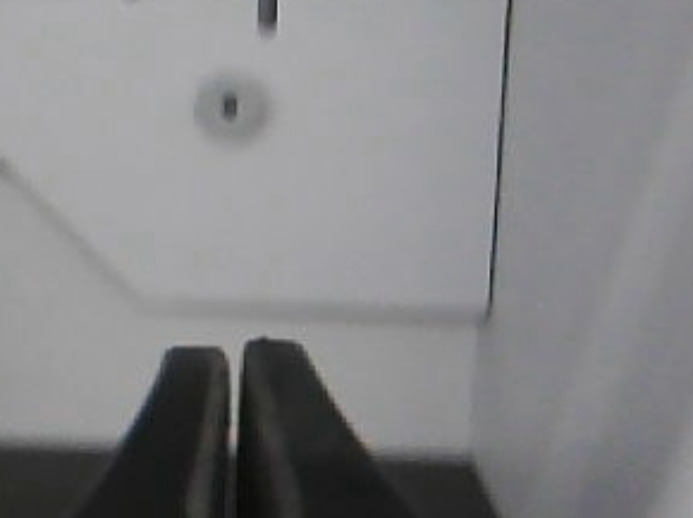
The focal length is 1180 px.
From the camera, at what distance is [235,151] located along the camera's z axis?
33.72 inches

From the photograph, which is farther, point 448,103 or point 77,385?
point 77,385

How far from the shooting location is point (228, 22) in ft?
2.710

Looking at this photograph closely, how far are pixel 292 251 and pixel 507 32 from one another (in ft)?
0.736

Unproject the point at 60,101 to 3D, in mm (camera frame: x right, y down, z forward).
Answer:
(-206, -113, 833)

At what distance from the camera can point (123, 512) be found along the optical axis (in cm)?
8.6

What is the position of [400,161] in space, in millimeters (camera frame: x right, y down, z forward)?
(38, -71, 869)

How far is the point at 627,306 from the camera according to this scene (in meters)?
0.617

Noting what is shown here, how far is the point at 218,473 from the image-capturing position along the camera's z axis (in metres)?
0.095

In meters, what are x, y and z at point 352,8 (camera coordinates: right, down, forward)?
(0.004, -0.177, 0.831)

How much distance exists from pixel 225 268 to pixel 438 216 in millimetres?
162

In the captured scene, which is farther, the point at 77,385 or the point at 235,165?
the point at 77,385

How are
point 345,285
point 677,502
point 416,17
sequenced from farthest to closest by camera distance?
1. point 345,285
2. point 416,17
3. point 677,502

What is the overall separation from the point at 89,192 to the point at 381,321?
0.812 ft

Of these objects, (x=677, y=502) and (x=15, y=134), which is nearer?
(x=677, y=502)

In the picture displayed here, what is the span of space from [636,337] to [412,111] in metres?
0.304

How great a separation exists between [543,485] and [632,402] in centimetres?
16.9

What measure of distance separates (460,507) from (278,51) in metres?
0.344

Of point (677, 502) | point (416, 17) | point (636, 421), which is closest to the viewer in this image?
point (677, 502)

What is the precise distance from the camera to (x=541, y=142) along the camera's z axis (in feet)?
2.521

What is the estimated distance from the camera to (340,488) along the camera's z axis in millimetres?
91

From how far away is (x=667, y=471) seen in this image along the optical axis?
0.566 meters

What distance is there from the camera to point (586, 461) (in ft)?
2.229
